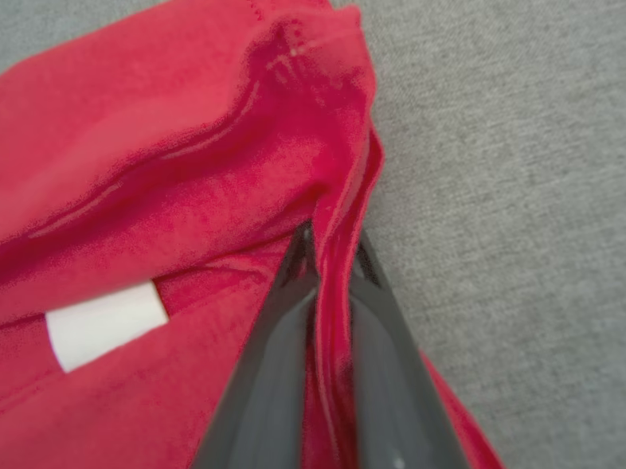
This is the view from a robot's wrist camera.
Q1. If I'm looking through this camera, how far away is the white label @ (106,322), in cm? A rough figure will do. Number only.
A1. 9

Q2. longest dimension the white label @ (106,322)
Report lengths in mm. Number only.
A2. 29

